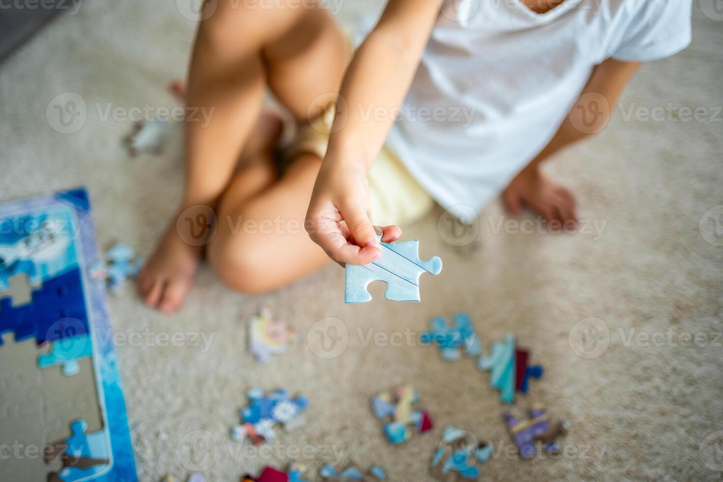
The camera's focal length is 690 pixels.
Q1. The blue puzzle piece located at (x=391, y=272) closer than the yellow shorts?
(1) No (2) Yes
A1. 2

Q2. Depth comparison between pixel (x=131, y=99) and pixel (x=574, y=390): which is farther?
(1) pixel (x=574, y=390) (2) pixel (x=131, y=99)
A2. 2

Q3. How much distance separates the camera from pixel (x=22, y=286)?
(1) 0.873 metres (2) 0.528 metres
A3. 2

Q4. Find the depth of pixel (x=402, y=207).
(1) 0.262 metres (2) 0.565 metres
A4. 2

